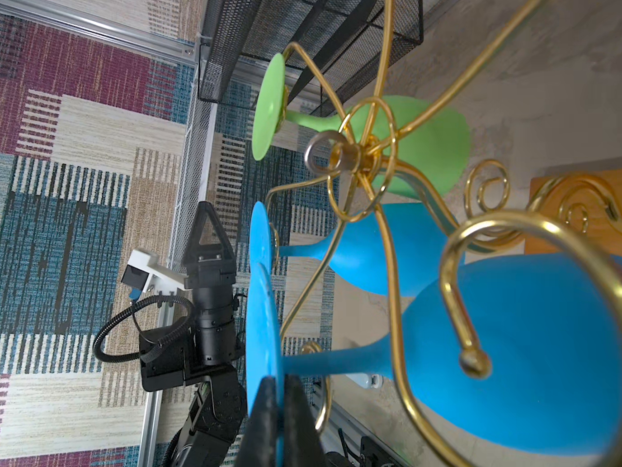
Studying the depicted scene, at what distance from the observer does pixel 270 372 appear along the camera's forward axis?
0.094 m

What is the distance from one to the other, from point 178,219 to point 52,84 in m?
0.372

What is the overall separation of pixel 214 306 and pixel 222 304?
1.1 cm

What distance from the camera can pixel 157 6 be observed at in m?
0.577

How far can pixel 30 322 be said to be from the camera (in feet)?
1.793

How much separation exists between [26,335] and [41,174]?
29.8cm

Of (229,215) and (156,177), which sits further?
(229,215)

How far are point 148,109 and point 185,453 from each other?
64.5 cm

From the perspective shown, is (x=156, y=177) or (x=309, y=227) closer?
(x=156, y=177)

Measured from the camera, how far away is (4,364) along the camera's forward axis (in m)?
0.524

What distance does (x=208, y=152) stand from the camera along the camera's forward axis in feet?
2.160

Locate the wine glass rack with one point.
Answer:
(361,150)

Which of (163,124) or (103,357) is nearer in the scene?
(103,357)

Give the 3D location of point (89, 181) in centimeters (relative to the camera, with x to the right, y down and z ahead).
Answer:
(-47.8, -10.5, 60.6)

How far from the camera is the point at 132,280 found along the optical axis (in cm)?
37.7

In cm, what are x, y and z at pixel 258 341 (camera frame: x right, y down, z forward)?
(-2.2, 4.2, 12.6)

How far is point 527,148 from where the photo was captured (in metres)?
0.408

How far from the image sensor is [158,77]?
685 mm
